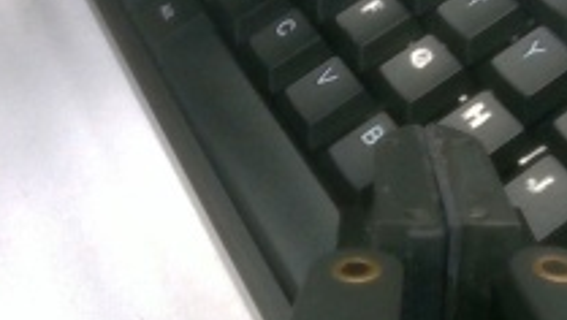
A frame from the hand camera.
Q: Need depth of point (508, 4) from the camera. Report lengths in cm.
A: 12.2 cm
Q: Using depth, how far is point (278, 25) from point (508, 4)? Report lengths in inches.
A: 2.1 in
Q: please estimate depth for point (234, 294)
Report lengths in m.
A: 0.135 m
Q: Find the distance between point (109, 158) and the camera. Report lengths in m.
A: 0.163 m
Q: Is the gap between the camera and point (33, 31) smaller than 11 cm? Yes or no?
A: no
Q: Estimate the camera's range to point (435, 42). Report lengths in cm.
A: 12.4 cm
